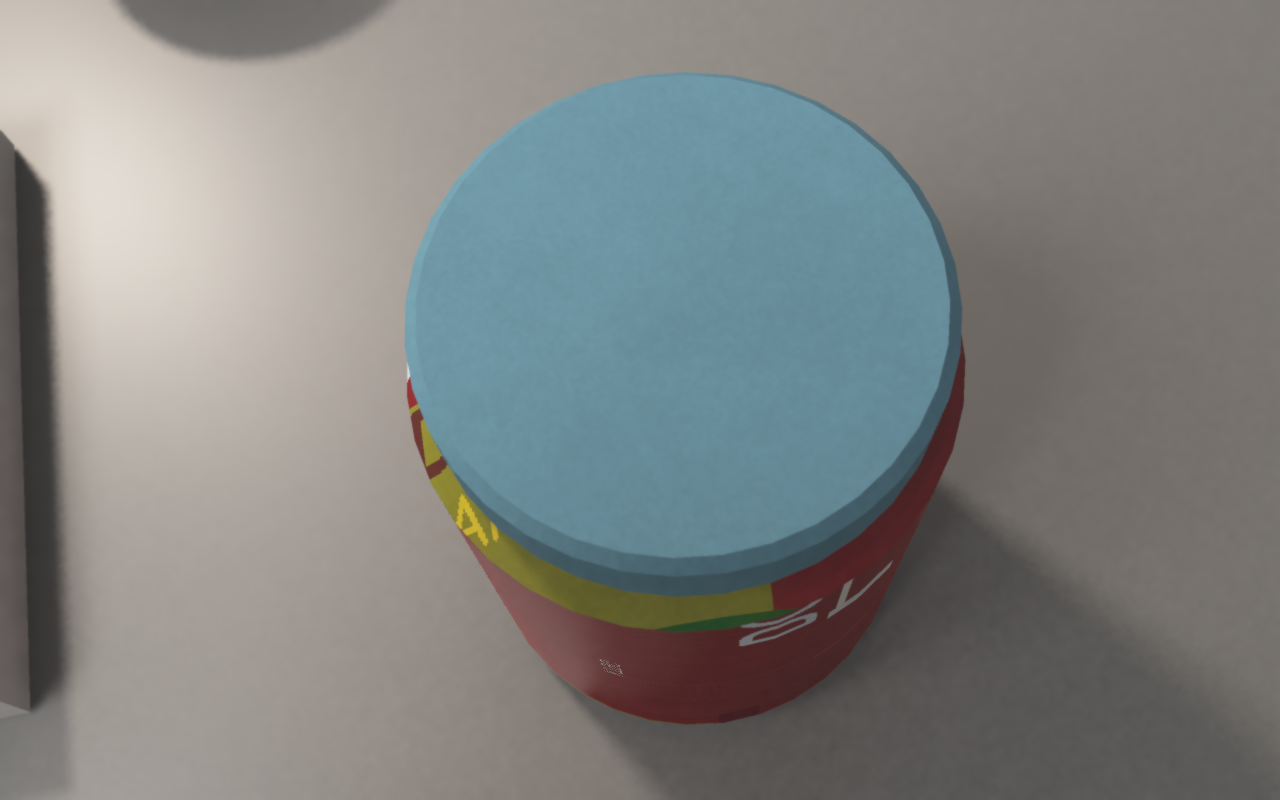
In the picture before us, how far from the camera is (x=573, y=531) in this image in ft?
0.593

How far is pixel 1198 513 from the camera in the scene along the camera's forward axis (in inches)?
11.52

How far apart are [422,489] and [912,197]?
0.147 m

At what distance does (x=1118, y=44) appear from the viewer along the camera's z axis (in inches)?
13.33

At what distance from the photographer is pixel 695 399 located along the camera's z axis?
187mm

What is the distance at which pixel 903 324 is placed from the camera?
19.0 centimetres

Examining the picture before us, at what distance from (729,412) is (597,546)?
26 millimetres

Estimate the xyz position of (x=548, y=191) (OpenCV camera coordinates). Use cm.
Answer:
(-1.4, -3.1, 20.0)

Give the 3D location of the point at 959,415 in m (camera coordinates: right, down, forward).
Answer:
(0.048, 0.002, 0.205)

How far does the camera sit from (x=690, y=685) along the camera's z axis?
0.770 feet

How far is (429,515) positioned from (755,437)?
13.4 centimetres

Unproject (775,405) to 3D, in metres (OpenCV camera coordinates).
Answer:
(0.019, 0.001, 0.186)

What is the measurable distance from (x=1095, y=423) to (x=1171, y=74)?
0.096 meters

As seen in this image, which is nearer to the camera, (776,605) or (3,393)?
(776,605)

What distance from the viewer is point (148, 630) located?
29.5 centimetres

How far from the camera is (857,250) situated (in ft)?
0.637

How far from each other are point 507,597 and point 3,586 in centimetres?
12.7

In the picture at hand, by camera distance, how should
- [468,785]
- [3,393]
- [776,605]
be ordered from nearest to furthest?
[776,605]
[468,785]
[3,393]

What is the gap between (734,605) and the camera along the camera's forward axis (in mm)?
194

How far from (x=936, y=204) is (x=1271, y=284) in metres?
0.078

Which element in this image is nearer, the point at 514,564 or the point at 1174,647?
the point at 514,564

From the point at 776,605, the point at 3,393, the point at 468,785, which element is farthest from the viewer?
the point at 3,393
